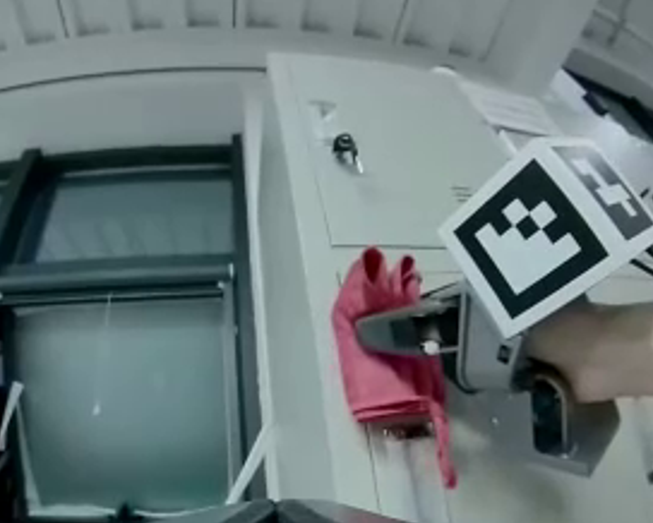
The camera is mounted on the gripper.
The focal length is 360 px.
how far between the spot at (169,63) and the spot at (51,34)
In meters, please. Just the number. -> 0.595
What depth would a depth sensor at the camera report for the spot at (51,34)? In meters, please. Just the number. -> 1.214
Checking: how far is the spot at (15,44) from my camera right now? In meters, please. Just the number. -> 1.173
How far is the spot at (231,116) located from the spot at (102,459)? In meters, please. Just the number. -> 1.419
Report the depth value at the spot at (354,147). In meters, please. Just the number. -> 0.429
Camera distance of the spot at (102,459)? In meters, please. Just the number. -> 0.911
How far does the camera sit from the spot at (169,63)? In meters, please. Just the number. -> 1.299
